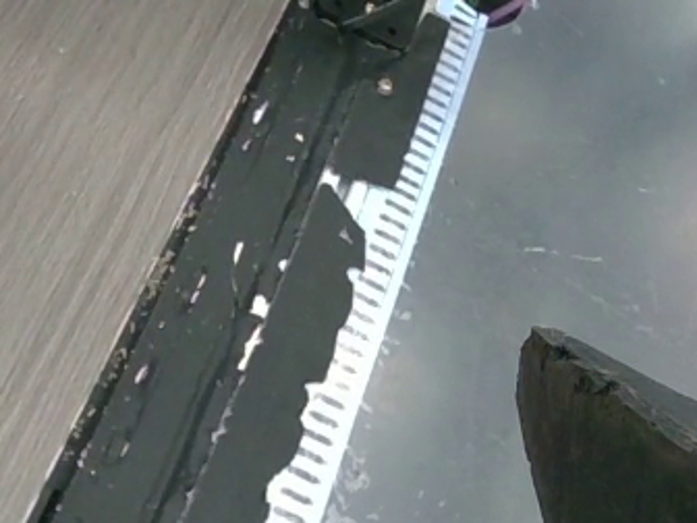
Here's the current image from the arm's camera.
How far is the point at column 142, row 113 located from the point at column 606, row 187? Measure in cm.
31.8
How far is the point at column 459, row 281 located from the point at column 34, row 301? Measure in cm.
25.2
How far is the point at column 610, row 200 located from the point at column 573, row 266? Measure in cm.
6.4
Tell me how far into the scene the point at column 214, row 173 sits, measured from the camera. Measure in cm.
52.7
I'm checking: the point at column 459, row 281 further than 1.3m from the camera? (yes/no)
no
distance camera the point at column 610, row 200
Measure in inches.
24.6
